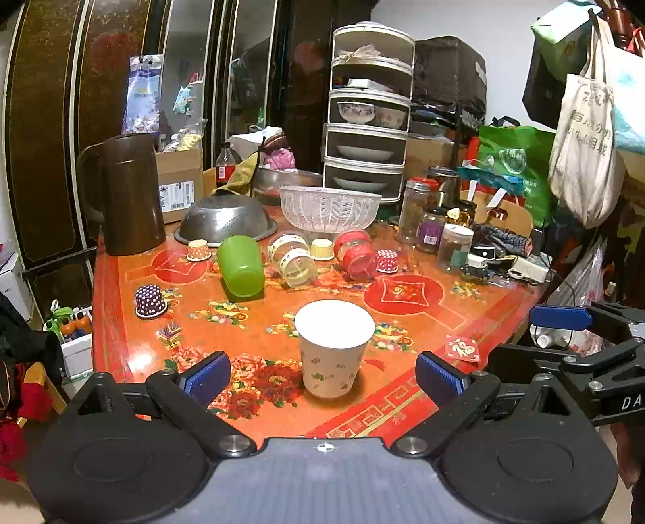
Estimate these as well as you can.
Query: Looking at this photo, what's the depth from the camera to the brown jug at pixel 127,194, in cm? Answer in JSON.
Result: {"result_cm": 50.4}
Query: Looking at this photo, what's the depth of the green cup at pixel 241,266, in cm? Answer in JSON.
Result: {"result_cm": 40.7}
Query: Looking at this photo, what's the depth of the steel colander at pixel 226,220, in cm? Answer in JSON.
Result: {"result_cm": 61.2}
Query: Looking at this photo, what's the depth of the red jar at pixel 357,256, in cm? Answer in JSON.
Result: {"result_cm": 47.5}
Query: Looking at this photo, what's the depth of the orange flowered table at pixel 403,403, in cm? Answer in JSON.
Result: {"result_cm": 28.6}
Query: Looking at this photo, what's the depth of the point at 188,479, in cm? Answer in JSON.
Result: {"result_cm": 4.4}
